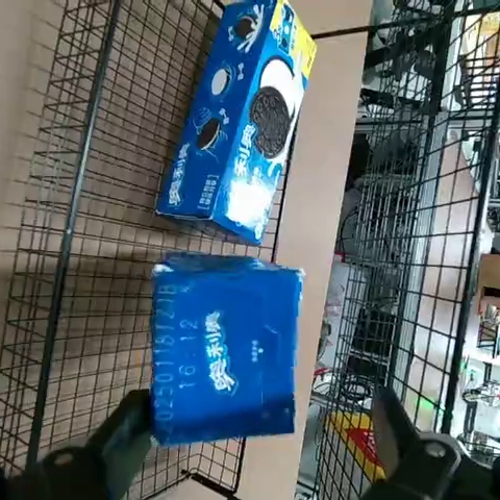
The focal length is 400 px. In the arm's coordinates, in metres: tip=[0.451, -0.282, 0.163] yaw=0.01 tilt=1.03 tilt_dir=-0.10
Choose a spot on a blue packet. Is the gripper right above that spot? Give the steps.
Blue packet: pixel (227, 349)
Going straight down, the gripper lands at: (47, 318)
Gap right in the image ≈ -0.022 m, after correcting for the viewing angle (in raw pixels, the point is right of the landing spot)
Gap up in the image ≈ 0.027 m, after correcting for the viewing angle (in raw pixels, the point is below the landing spot)
Image right, in the arm's axes = (cos(yaw), sin(yaw)) = (cos(0.01), sin(0.01)) = (1.000, 0.010)
Image up, in the arm's axes = (-sin(yaw), cos(yaw)) = (-0.010, 1.000)
Move = gap right · image right + gap up · image up = -0.022 · (1.000, 0.010) + 0.027 · (-0.010, 1.000) = (-0.022, 0.027) m
New position = tip + move = (0.451, -0.282) + (-0.022, 0.027) = (0.429, -0.255) m
Distance to move = √((-0.022)² + 0.027²) = 0.035 m
Lined up (within 0.02 m)? 0.035 ≥ 0.02, so no
